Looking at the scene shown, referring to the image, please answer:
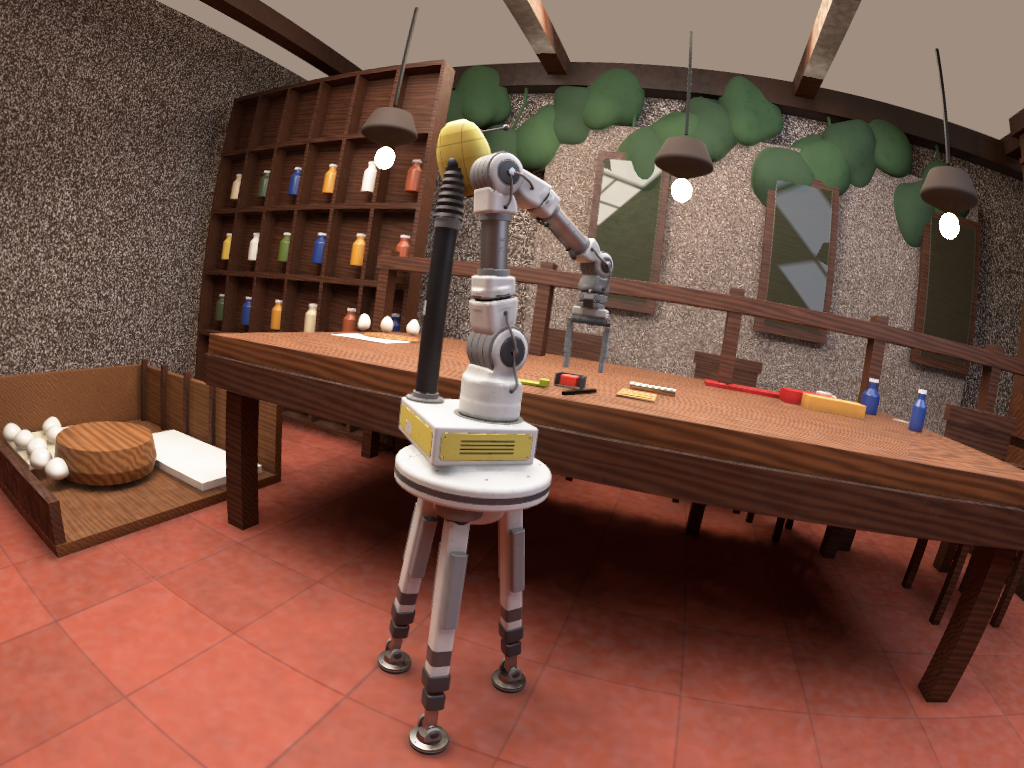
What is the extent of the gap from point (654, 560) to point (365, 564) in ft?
4.166

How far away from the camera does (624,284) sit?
249.1cm

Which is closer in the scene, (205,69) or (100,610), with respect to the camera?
(100,610)

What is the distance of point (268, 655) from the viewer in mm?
1174

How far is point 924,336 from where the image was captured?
1.993 meters

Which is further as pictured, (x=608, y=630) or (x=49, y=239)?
(x=49, y=239)

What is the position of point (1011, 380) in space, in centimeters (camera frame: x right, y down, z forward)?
(414.7, -2.9, 276.4)

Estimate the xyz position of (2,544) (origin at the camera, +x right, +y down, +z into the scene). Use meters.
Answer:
(-1.910, 0.602, 1.145)

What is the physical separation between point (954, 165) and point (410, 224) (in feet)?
14.403

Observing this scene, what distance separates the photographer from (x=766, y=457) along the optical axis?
3.814 ft

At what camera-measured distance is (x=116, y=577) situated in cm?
127.5

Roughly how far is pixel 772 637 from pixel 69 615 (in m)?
2.370

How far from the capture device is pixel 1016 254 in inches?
104.07

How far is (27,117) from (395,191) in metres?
2.925

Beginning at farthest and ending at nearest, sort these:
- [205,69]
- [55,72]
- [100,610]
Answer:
[205,69]
[55,72]
[100,610]

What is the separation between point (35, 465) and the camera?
1.587 m

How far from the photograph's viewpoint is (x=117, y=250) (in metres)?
3.146

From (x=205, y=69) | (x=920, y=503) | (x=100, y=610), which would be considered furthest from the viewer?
(x=205, y=69)

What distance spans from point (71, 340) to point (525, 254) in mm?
3772

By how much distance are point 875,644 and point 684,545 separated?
1.094m

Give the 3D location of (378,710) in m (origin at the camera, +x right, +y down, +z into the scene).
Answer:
(-0.337, 0.824, 1.070)

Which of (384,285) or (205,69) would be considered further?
(205,69)

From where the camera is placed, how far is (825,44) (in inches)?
89.01
